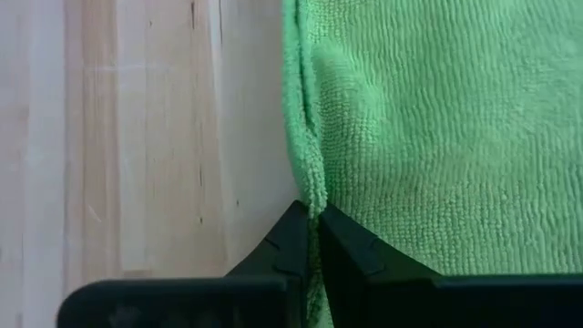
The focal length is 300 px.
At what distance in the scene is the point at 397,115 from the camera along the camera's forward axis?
0.331 feet

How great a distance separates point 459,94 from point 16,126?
6.54 inches

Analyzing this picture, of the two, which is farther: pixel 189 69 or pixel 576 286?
pixel 189 69

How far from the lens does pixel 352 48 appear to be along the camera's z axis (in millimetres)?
104

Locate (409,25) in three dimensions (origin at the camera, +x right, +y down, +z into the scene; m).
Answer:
(0.042, -0.049, 0.103)

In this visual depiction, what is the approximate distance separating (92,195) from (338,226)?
0.093 meters

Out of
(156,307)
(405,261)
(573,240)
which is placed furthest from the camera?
(573,240)

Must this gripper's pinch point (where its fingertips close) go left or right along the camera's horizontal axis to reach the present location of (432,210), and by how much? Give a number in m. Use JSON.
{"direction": "right", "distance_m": 0.036}

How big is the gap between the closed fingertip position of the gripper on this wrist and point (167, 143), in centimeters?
6.2

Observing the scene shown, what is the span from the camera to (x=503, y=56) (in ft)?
0.326

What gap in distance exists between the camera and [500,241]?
9.5cm

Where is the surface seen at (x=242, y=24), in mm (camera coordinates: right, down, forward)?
(-18, -52, 109)

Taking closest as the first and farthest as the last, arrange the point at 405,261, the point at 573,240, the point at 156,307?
the point at 156,307, the point at 405,261, the point at 573,240

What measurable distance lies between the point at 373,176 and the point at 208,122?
0.062 meters

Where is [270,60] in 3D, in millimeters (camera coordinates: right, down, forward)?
(-7, -38, 107)

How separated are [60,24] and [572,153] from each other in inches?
7.52

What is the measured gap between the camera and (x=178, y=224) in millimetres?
107

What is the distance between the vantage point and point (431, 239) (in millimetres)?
96

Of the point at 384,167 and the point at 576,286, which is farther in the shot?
the point at 384,167

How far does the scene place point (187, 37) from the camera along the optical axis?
0.365 ft

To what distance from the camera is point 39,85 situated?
116 mm

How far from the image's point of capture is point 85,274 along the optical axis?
0.110 metres

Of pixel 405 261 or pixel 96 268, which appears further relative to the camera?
pixel 96 268

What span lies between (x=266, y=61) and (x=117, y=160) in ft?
0.221

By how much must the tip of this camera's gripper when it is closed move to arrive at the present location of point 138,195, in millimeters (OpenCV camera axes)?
(-67, -7, 0)

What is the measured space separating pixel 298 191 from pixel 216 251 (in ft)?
0.120

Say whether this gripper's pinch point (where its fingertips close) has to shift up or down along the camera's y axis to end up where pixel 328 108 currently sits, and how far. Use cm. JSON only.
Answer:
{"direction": "up", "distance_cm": 3.7}
